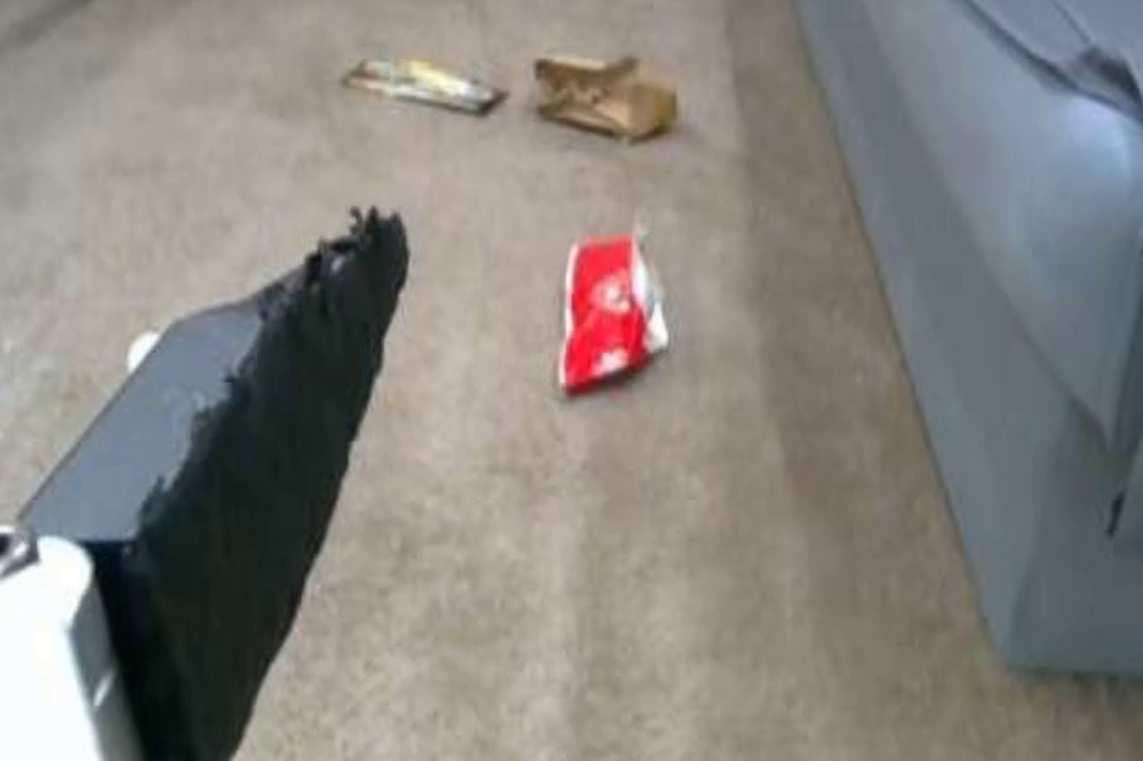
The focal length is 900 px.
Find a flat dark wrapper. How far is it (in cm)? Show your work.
Position in the image: (425, 85)
Endpoints: (350, 68), (503, 99)
Apparent span = √((503 - 350)² + (99 - 68)²) = 156 px
Real span ≈ 21.6 cm
Depth = focal length × real span / apparent span = 900 × 21.6 / 156 = 124.6 cm
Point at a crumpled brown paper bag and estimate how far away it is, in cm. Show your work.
Position in the image: (607, 98)
Endpoints: (537, 99), (675, 99)
Apparent span = 675 - 537 = 138 px
Real span ≈ 17.6 cm
Depth = focal length × real span / apparent span = 900 × 17.6 / 138 = 114.8 cm
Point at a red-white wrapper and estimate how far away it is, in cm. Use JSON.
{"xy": [612, 311], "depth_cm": 80.7}
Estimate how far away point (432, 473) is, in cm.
68.8
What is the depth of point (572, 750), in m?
0.536
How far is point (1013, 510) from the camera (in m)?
0.554
